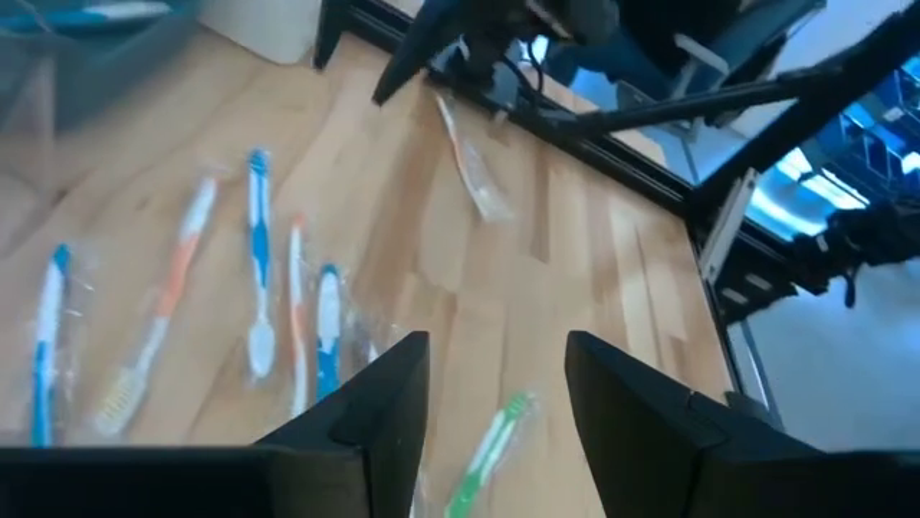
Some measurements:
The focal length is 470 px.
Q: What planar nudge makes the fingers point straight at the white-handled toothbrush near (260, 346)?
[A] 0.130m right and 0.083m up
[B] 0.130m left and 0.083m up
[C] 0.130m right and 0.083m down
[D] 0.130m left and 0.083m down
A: [D] 0.130m left and 0.083m down
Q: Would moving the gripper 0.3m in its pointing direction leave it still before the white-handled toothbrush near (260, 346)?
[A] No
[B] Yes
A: [A] No
